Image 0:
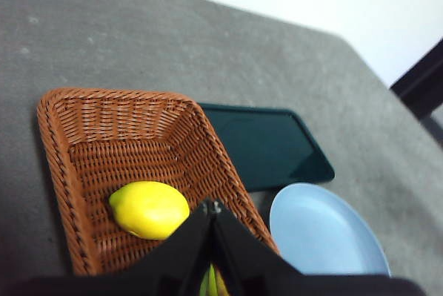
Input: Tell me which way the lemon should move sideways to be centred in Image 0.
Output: Right.
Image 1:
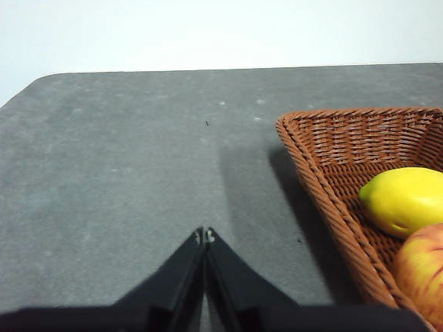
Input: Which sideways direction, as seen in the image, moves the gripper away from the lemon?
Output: Left.
